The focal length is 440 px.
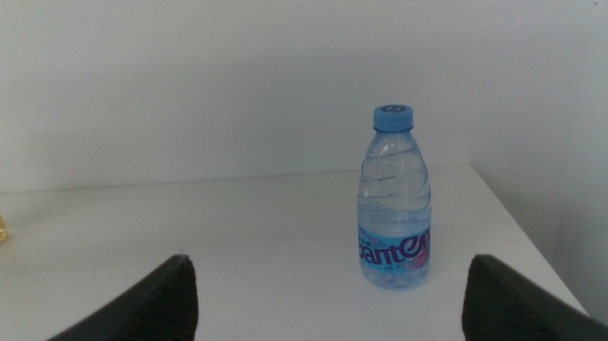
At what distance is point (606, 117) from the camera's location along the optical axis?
0.544 metres

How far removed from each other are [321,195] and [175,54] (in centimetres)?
27.3

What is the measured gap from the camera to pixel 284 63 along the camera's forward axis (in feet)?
1.965

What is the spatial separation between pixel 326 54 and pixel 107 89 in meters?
0.308

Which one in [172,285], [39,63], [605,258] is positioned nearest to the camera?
[172,285]

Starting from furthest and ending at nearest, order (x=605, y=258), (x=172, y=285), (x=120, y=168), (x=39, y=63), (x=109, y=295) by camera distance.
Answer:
(x=120, y=168), (x=39, y=63), (x=605, y=258), (x=109, y=295), (x=172, y=285)

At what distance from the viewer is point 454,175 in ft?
2.060

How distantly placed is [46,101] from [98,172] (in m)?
0.122

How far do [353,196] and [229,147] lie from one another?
0.200 meters

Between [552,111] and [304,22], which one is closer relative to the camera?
[304,22]

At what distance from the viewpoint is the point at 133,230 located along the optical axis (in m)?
0.543

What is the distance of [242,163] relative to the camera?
666 millimetres

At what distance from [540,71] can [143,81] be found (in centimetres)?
53.9

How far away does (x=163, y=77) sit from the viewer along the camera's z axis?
61.3 cm

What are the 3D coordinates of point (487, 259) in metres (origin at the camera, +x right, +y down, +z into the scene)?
(0.046, 0.022, 0.112)

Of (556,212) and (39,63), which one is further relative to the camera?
(556,212)

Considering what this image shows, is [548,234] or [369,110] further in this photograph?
[548,234]

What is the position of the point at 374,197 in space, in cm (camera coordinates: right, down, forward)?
(6.0, 2.3, 37.7)

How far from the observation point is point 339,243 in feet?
1.604

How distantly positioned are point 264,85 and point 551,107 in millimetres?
399

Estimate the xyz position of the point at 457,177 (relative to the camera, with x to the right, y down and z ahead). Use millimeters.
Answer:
(215, 10, 621)

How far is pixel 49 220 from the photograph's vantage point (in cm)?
57.9

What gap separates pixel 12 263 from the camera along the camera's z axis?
483 mm
